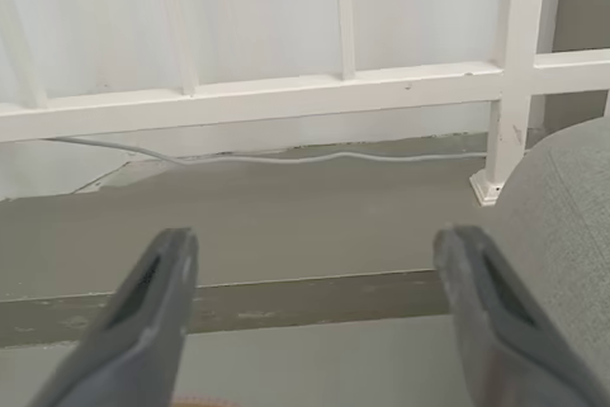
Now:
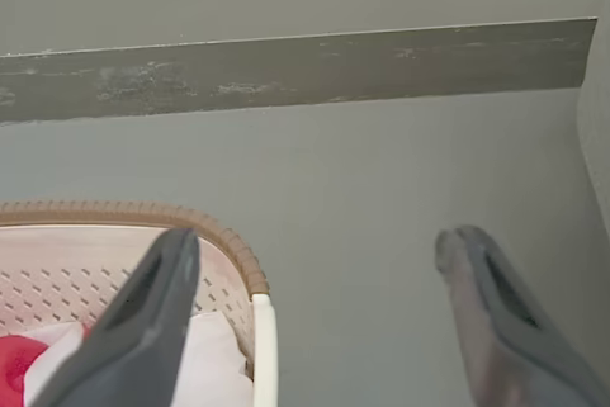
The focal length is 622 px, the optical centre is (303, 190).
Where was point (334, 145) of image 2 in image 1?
[321, 357]
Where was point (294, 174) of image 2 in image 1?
[292, 379]
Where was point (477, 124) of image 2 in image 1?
[424, 341]
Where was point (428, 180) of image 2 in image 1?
[389, 383]
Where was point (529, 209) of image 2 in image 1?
[461, 404]
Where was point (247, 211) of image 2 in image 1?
out of view
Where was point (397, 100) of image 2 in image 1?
[367, 323]
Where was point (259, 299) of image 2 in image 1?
out of view
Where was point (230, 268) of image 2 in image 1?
out of view
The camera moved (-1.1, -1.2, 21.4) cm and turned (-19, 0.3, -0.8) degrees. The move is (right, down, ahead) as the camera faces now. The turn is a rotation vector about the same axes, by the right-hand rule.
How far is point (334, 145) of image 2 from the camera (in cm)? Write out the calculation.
In image 1: (321, 357)
Lens distortion: small
Without the rotation = (321, 357) rotated by (19, -0.3, 0.8) degrees = (316, 147)
Shift in x = 316 − 334 = -18 px
Pixels from centre = 316 − 303 = 13 px
Depth = (focal length × move right − pixels from centre × move ahead) ÷ shift = (622 × (-1.1) − 13 × 21.4) ÷ (-18) = (-684.2 − 278.2) ÷ (-18) = -962.4 ÷ (-18) = 53.5 cm
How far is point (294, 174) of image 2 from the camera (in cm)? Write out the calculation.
In image 1: (292, 379)
Lens distortion: small
Without the rotation = (292, 379) rotated by (19, -0.3, 0.8) degrees = (288, 167)
Shift in y = 167 − 174 = -7 px, too small to triangulate
Depth by eye ≈ 50.9 cm
